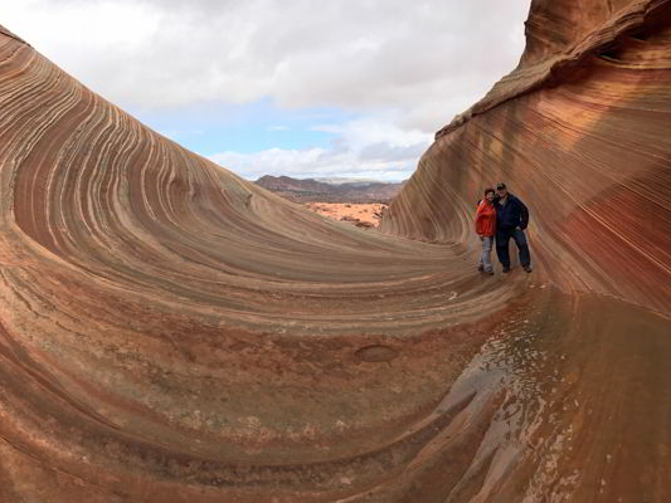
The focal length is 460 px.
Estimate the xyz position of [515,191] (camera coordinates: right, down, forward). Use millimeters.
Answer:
(3291, -1106, 8854)

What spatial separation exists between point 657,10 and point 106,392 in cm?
738

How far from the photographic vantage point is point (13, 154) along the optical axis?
657 cm

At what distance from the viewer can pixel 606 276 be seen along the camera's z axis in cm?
545

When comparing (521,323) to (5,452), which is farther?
(521,323)

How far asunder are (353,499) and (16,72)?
10.7m

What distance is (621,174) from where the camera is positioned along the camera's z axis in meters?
5.93

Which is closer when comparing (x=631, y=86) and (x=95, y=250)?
(x=95, y=250)

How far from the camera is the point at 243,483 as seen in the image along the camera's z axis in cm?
260

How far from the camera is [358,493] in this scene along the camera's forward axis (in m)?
2.62

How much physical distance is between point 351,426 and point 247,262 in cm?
371

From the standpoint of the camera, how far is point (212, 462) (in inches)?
106

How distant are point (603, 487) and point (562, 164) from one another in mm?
5927

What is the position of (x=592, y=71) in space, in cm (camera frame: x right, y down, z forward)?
(388, -276, 742)

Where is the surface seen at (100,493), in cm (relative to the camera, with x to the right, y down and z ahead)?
(-127, 130, 234)

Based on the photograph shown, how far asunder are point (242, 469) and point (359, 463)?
71cm

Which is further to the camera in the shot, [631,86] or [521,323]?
[631,86]

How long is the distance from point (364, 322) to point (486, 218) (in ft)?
8.80

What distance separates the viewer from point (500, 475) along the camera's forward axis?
107 inches

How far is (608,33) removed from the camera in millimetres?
6795

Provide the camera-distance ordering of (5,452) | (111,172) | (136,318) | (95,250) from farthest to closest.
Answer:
(111,172) → (95,250) → (136,318) → (5,452)

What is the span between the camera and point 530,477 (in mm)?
2645

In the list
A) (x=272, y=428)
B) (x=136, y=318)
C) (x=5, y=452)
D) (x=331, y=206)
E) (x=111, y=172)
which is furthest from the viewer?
(x=331, y=206)
